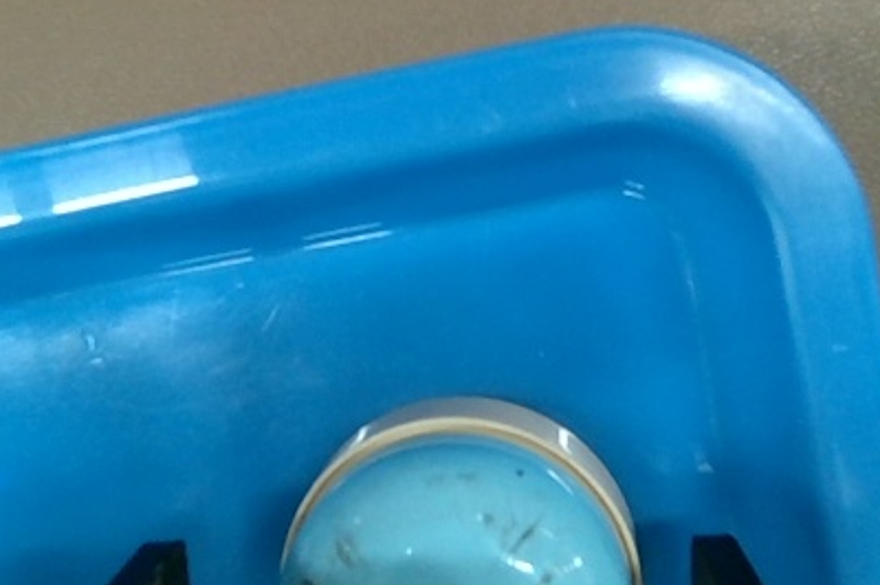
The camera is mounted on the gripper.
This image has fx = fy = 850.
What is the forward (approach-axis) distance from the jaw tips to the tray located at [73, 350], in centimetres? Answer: 0.6
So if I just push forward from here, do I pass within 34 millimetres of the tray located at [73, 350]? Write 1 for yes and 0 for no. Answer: 0
